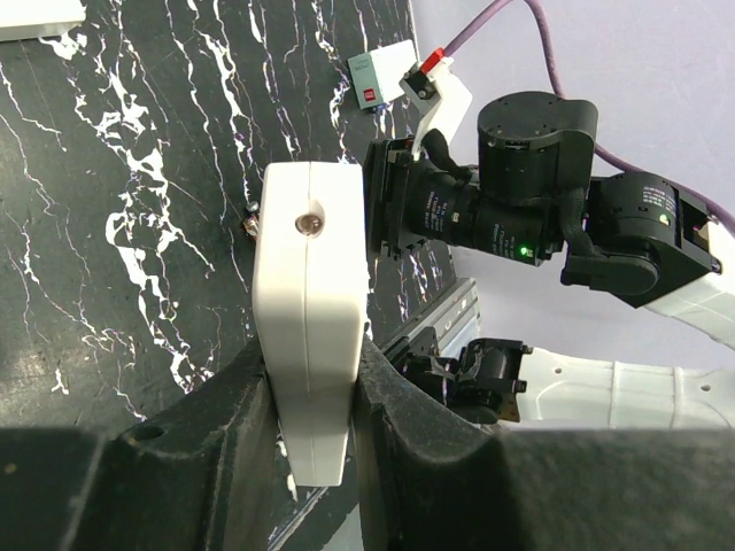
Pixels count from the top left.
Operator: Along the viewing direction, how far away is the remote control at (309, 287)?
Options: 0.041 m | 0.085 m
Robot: 0.085 m
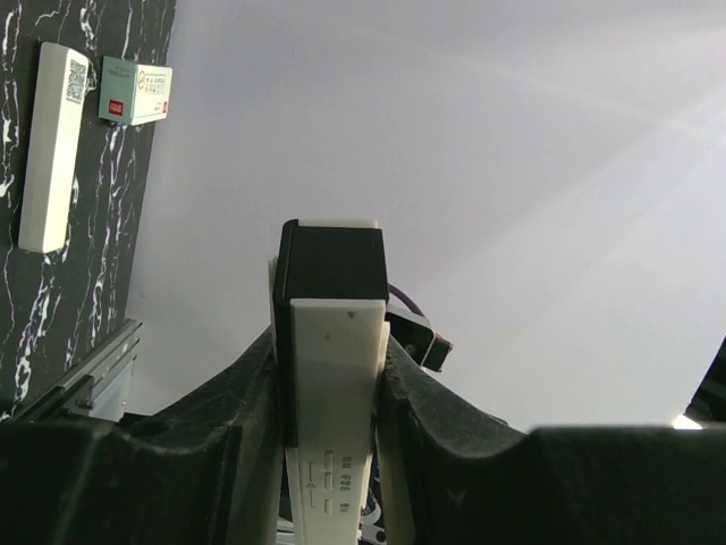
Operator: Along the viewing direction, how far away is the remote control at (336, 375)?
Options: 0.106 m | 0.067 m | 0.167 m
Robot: 0.106 m
